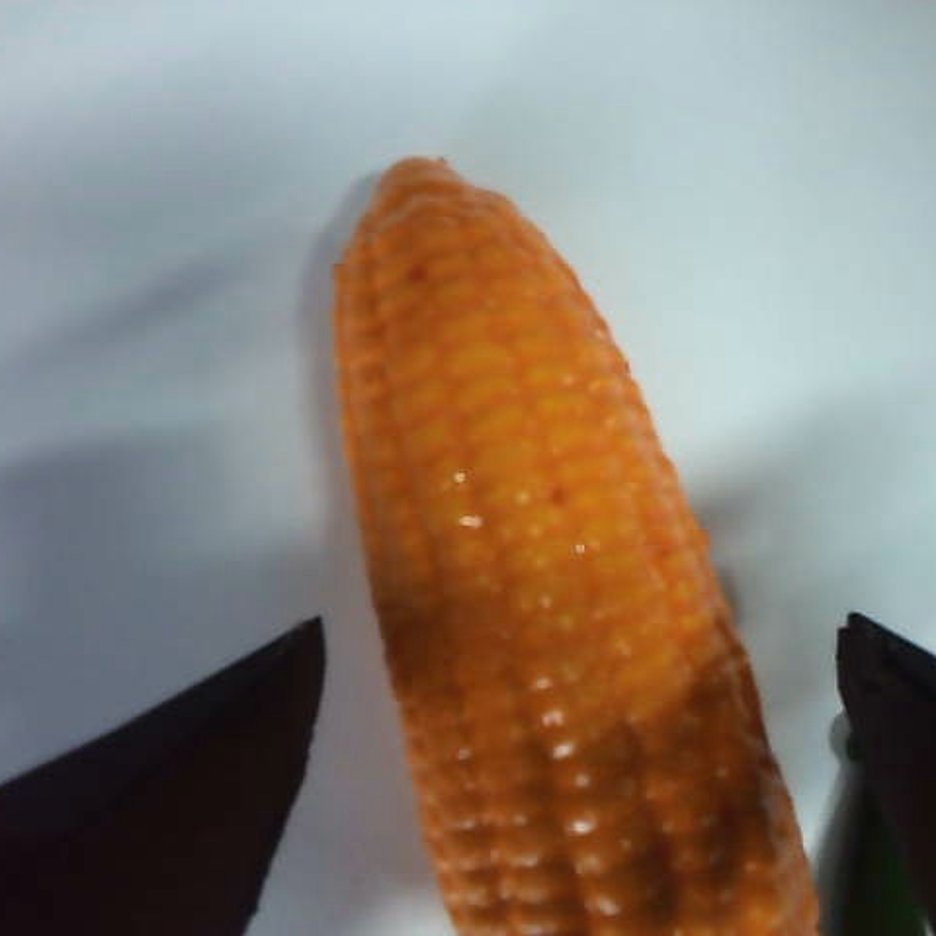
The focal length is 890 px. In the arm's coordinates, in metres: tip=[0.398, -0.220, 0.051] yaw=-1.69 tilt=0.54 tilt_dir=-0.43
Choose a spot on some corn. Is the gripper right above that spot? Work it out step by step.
Corn: pixel (604, 798)
Where the gripper would land: (583, 647)
Error right in the picture ≈ -0.002 m
Error up in the picture ≈ -0.016 m
Picture right, in the arm's axes = (cos(yaw), sin(yaw)) = (cos(-1.69), sin(-1.69)) = (-0.119, -0.993)
Picture up, in the arm's axes = (-sin(yaw), cos(yaw)) = (0.993, -0.119)
Move = error right × picture right + error up × picture up = -0.002 × (-0.119, -0.993) + (-0.016) × (0.993, -0.119) = (-0.016, 0.004) m
Goal = tip + move = (0.398, -0.220) + (-0.016, 0.004) = (0.382, -0.216) m
Distance to move = √((-0.016)² + 0.004²) = 0.016 m
Lined up (within 0.02 m)? 0.016 < 0.02, so yes
